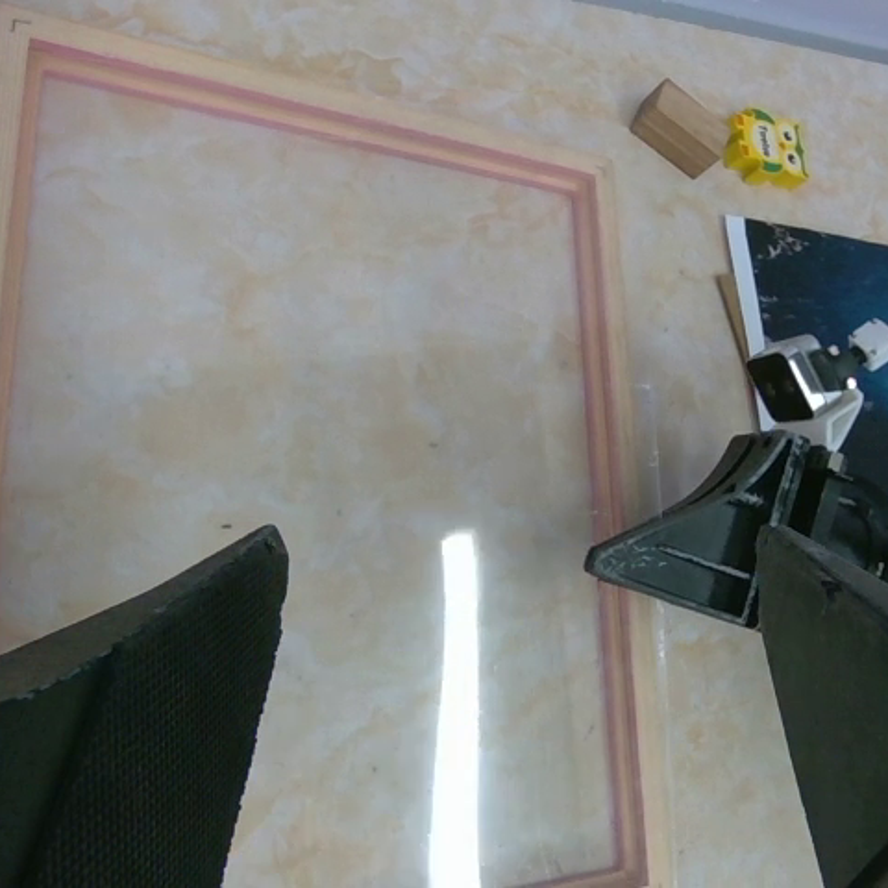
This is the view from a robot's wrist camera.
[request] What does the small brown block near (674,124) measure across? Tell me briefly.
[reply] Probably around 0.041 m.
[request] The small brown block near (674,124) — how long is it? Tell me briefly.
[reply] It comes to about 0.064 m.
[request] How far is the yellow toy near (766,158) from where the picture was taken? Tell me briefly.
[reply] 0.584 m.
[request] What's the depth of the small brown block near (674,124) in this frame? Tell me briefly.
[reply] 0.538 m from the camera.
